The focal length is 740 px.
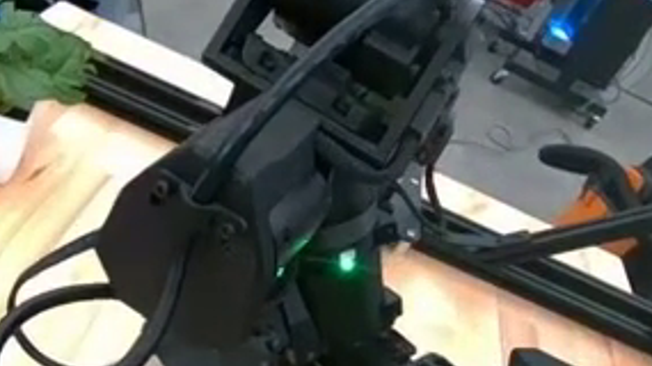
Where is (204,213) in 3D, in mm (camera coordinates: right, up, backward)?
(-39, -10, -233)

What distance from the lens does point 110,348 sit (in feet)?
1.628

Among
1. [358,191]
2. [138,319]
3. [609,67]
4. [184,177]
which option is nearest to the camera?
[184,177]

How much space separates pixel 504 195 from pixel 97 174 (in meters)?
2.419

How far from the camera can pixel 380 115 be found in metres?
0.272

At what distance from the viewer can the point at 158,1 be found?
3032 mm

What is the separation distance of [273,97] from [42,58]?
1.158 feet

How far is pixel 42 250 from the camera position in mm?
543

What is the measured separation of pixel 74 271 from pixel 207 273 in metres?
0.334

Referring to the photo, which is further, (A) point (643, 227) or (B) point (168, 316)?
(A) point (643, 227)

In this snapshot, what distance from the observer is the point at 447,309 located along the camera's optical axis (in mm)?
700

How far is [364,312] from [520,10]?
153.54 inches

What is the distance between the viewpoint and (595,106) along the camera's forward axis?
3925mm

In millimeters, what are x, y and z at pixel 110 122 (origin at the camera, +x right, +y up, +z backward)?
(-209, 57, -718)

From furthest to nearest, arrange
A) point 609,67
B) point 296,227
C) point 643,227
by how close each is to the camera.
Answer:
1. point 609,67
2. point 643,227
3. point 296,227

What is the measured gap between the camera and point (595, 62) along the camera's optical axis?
3.865m

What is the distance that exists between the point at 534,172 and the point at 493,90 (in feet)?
2.399

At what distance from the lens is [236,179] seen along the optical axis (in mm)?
229

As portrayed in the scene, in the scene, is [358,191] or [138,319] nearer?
[358,191]

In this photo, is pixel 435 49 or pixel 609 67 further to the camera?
pixel 609 67

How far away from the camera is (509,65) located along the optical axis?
160.10 inches

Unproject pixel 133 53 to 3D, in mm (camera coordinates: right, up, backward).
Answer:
(-214, 142, -832)

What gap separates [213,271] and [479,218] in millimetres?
647
